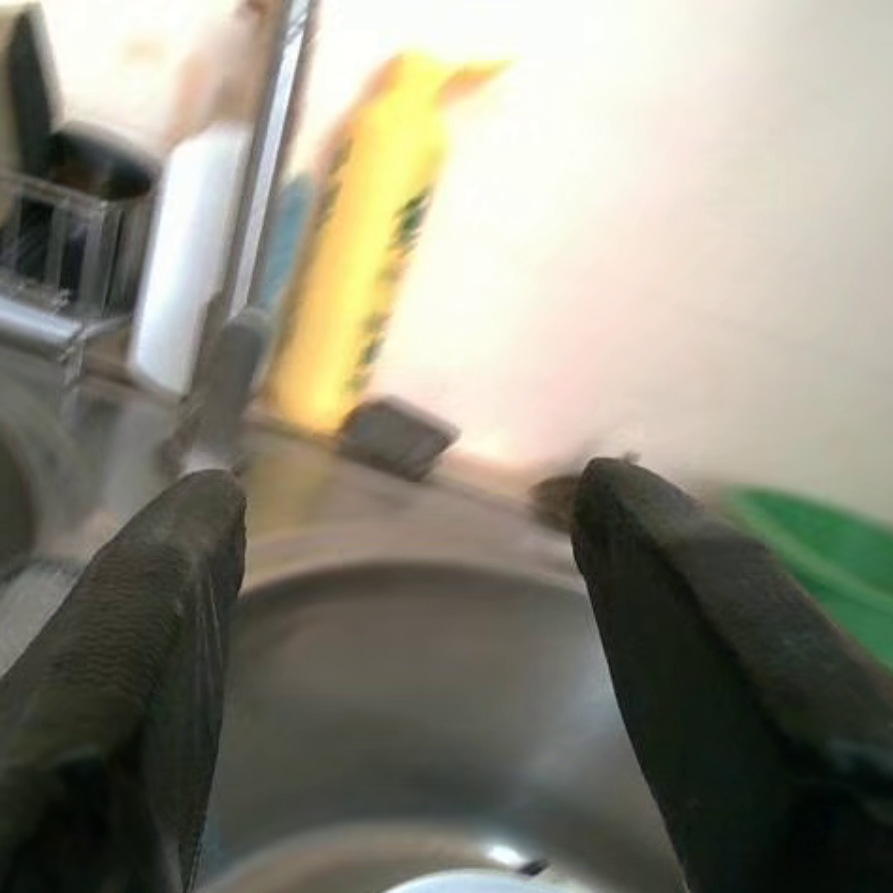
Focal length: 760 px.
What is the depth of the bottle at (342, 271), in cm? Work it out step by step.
Physical size ≈ 19.7 cm
Edges: (281, 415), (435, 59)
Size in pixels = √((435 - 281)² + (415 - 59)²) = 388 px
Depth = focal length × physical size / size in pixels = 760 × 19.7 / 388 = 38.6 cm
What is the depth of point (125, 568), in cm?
7.1
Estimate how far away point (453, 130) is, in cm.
39.2
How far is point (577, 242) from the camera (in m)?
0.408
